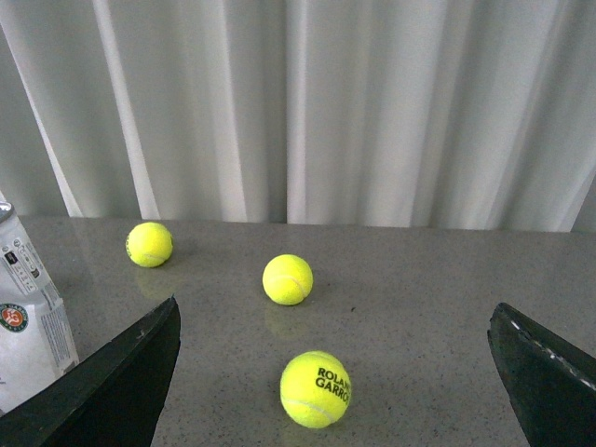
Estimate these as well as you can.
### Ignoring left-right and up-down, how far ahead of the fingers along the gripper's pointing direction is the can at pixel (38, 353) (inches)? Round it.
6 inches more.

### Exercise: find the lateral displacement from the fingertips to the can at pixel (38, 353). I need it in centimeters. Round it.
That's 23 centimeters left.

